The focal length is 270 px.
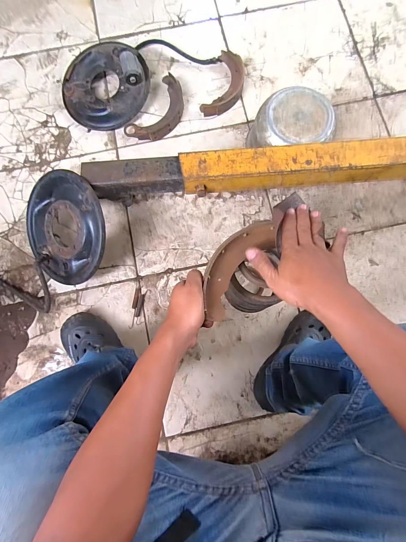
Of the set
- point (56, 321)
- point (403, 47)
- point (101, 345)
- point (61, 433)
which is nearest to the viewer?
point (61, 433)

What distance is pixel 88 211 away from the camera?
621 millimetres

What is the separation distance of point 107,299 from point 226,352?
1.133 feet

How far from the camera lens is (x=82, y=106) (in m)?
0.80

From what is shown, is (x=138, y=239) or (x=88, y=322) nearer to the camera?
(x=88, y=322)

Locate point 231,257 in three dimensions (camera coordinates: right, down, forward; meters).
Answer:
(0.042, -0.020, 0.402)

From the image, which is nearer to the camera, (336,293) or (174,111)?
(336,293)

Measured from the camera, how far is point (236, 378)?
0.68 meters

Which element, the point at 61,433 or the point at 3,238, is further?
the point at 3,238

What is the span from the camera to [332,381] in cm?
43.8

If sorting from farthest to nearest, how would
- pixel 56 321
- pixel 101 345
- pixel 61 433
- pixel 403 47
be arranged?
pixel 403 47
pixel 56 321
pixel 101 345
pixel 61 433

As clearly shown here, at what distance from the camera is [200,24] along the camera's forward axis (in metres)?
0.87

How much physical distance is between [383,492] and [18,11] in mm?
1467

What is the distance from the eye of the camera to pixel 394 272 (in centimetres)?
72.3

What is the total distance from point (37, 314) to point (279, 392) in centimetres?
63.8

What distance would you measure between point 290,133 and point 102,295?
63.5 cm

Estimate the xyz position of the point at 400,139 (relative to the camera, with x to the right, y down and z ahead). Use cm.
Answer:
(44.4, -29.6, 60.2)

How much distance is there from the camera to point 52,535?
206 millimetres

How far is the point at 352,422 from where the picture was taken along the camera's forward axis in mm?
319

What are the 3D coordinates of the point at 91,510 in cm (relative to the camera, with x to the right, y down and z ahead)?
(-8.9, 19.2, 21.5)

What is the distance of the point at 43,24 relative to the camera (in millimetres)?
872

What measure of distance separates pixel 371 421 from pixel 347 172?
0.52 meters

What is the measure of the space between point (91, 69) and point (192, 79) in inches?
11.95
